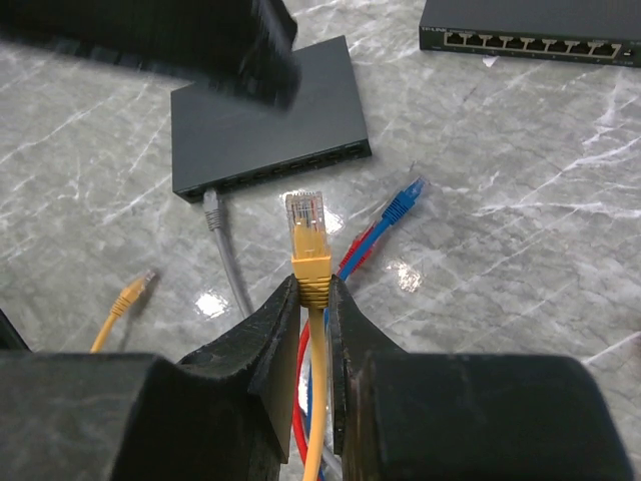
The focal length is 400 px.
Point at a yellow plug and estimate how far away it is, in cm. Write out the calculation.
Position in the image: (130, 295)
Edge pixels: (91, 347), (146, 273)
Span in the image = sqrt((146 - 91)^2 + (347 - 273)^2) = 92 px
Physical span ≈ 6.9 cm
Distance = focal length * physical span / span in the image = 400 * 6.9 / 92 = 30.0 cm
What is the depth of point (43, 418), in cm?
3.1
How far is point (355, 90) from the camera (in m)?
0.299
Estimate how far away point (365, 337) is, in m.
0.088
